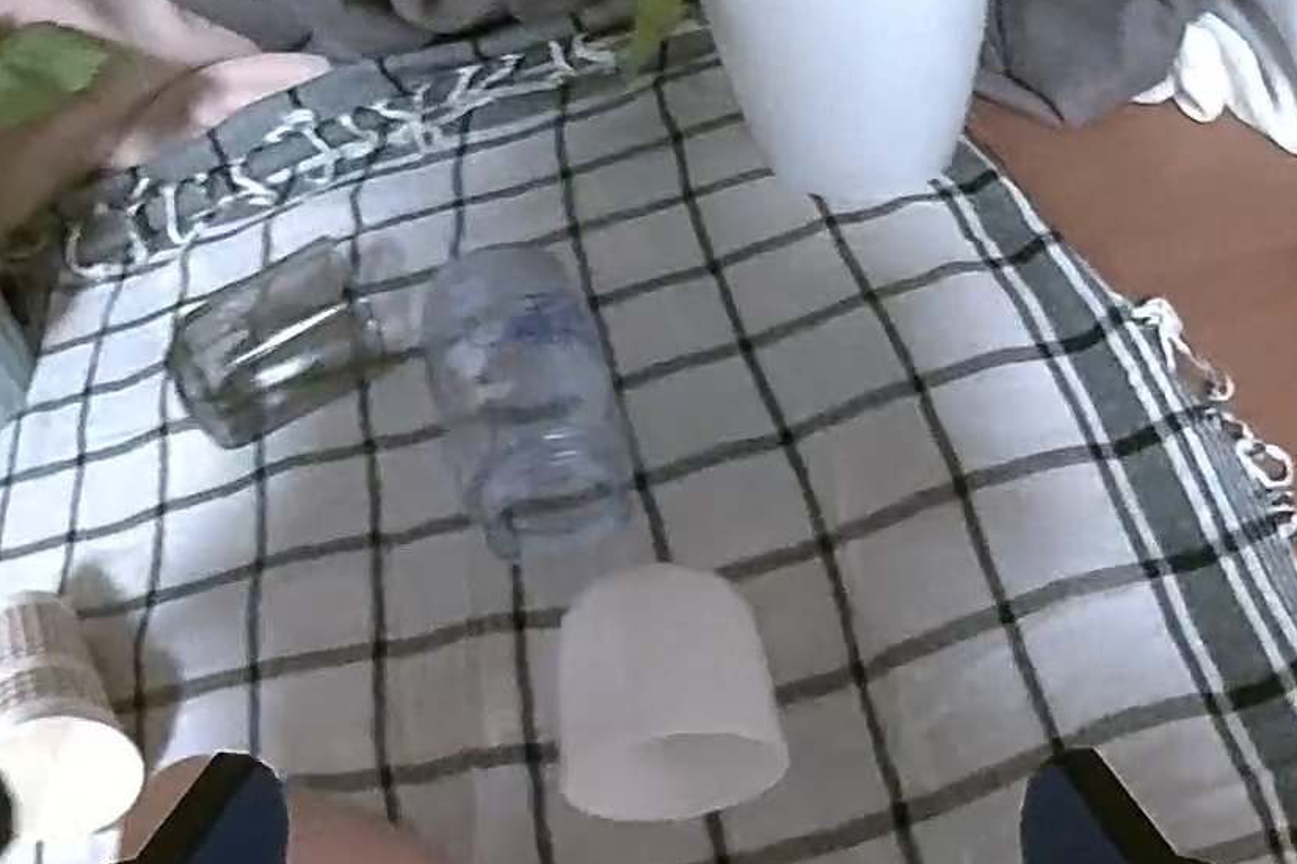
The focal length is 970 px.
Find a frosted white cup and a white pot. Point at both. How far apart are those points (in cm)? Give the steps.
Frosted white cup: at (668, 712), depth ≈ 26.3 cm
White pot: at (852, 39), depth ≈ 36.2 cm
Gap in the image plane ≈ 25.9 cm
Depth gap = 36.2 − 26.3 = 9.9 cm
Total distance = √(gap in the image plane² + depth gap²) = √(25.9² + 9.9²) = 27.7 cm
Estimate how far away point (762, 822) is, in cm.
29.6
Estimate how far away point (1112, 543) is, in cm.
32.1
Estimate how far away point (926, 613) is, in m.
0.324
